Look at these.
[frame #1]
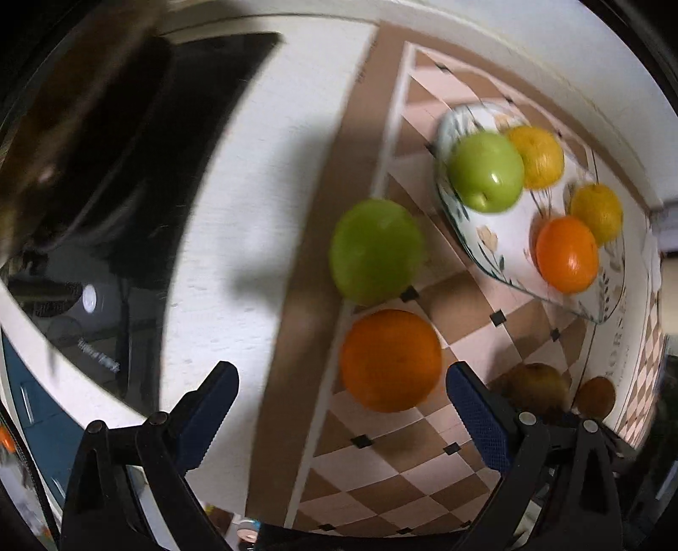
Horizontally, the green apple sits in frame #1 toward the right.
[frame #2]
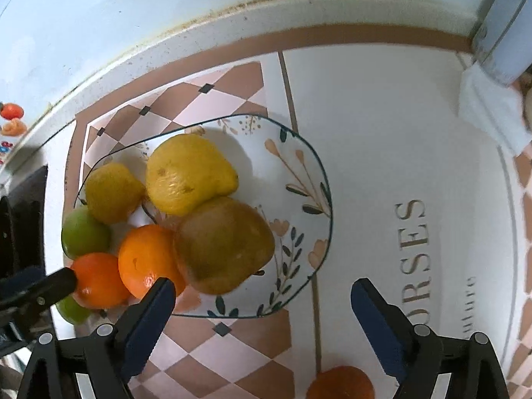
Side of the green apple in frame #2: left.
